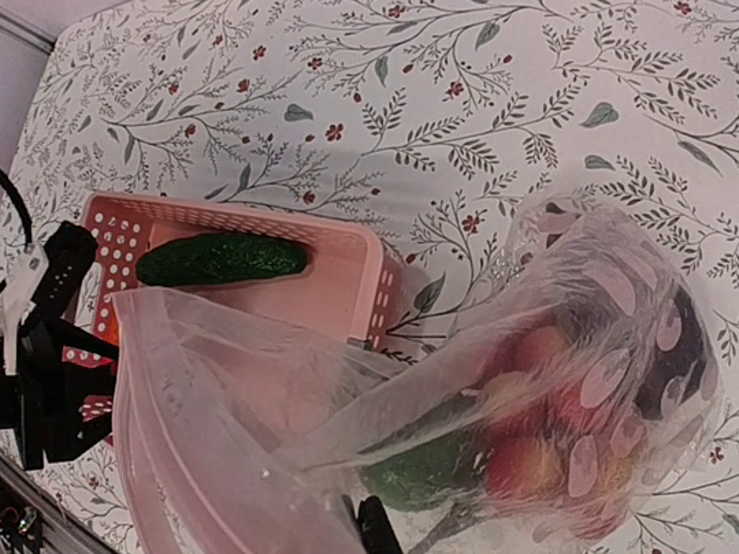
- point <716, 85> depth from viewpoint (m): 0.28
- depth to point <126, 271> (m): 0.41
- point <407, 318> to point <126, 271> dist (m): 0.28
